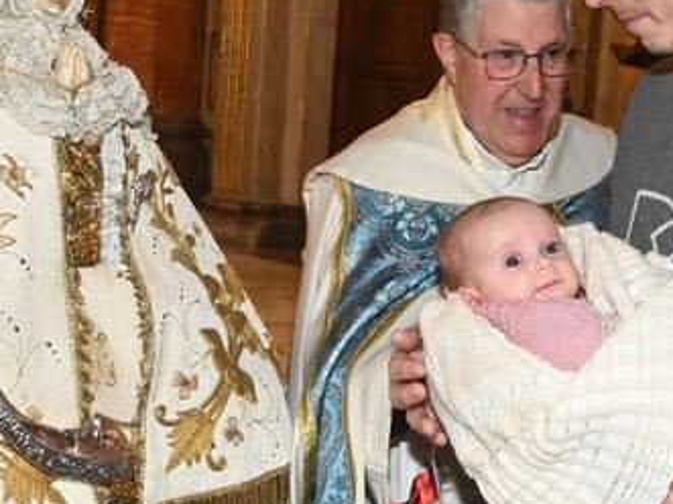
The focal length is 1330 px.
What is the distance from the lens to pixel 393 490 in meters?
2.26

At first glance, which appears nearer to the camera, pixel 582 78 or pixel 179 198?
pixel 179 198

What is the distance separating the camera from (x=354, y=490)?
2.41m

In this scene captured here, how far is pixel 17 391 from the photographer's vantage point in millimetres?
1656

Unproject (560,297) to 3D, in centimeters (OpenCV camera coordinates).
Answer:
(28, 6, 167)

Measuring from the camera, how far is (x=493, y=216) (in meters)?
1.74

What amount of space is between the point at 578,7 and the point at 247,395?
5210 mm

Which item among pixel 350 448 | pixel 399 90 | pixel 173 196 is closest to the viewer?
pixel 173 196

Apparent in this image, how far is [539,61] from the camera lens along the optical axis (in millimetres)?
2584

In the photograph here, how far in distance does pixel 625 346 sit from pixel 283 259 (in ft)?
25.7

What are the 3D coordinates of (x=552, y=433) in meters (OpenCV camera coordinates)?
(0.22, 0.19, 1.37)

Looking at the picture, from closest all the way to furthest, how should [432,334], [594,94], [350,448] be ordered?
[432,334] < [350,448] < [594,94]

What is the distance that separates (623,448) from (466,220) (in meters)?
0.53

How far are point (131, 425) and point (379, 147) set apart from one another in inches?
41.9

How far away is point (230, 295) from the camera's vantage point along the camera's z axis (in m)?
1.94

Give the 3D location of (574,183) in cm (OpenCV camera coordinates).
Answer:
(50, -14, 274)

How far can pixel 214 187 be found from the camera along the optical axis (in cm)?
958

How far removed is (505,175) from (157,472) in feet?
3.77

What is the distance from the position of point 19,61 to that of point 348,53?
748cm

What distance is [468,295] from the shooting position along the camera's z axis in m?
1.71

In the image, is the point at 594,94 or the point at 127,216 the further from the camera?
the point at 594,94

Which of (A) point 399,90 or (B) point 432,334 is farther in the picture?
(A) point 399,90

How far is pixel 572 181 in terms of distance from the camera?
2746 mm
